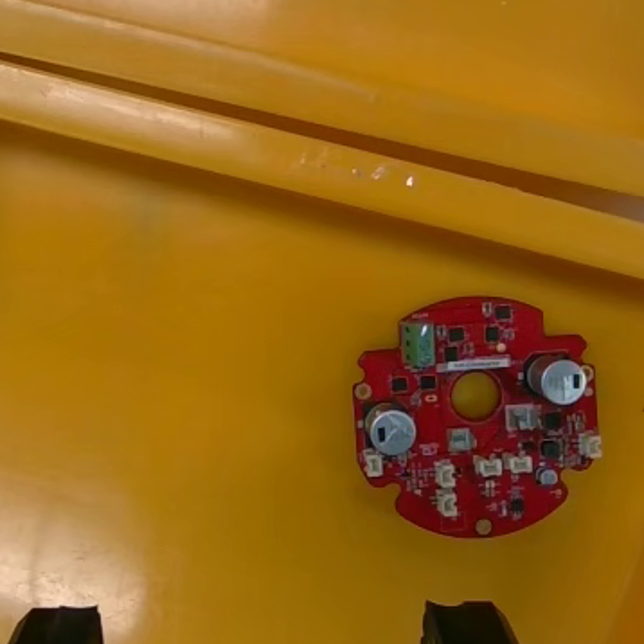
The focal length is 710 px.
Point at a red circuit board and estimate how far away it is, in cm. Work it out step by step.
Pixel: (517, 465)
Edges: (466, 297), (486, 535)
Size in the image = sqrt((486 - 466)^2 + (535 - 297)^2) = 239 px
True size ≈ 9.1 cm
Depth = focal length * true size / size in the image = 710 * 9.1 / 239 = 27.0 cm
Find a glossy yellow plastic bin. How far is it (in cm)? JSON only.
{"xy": [141, 121], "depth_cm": 19.0}
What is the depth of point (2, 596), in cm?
29.0
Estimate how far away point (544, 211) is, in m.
0.194
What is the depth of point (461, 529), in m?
0.266
